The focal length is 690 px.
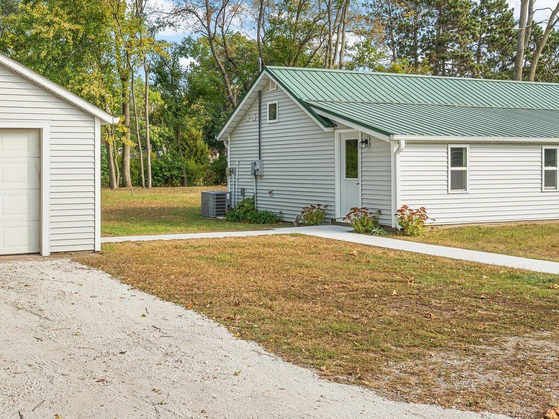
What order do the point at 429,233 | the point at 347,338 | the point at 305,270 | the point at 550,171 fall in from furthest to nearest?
1. the point at 550,171
2. the point at 429,233
3. the point at 305,270
4. the point at 347,338

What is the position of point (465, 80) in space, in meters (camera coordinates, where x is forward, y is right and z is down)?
(23.35, 6.15, -4.31)

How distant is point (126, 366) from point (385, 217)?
36.8 ft

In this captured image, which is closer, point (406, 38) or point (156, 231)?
point (156, 231)

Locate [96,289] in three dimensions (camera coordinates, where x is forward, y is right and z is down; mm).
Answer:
(8914, -2374, 1038)

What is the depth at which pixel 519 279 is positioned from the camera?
31.7ft

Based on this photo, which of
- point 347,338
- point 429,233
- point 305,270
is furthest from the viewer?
point 429,233

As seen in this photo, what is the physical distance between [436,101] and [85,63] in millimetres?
15748

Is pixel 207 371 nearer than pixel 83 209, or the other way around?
pixel 207 371

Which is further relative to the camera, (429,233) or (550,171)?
(550,171)

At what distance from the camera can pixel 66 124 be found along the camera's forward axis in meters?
11.4

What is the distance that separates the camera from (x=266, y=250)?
1271cm

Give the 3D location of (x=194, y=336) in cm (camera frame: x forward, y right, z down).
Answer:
(658, -81, 119)

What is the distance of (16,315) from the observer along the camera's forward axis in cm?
742

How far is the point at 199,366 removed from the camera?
5.61m

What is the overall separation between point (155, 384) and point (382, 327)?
2.60 meters

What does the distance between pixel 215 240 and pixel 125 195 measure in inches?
665

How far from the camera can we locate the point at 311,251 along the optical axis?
12.5m

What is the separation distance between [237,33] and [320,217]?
25.0 meters

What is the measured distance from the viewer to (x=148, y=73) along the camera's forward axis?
40271 mm

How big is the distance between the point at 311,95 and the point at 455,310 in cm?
1188

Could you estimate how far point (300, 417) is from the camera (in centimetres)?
449

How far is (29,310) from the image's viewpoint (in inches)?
303
